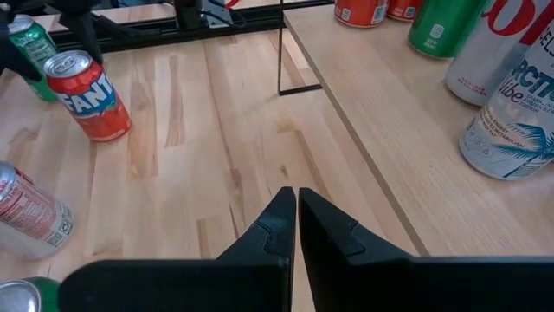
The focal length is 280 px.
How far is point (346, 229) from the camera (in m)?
0.072
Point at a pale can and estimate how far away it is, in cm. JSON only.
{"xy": [506, 141], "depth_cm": 19.2}
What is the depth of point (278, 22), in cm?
62.1
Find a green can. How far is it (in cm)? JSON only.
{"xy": [443, 25], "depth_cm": 28.2}
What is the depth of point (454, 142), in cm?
24.2
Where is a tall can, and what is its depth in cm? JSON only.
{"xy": [78, 79], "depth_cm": 33.5}
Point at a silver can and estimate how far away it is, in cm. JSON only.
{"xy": [37, 219], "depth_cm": 28.5}
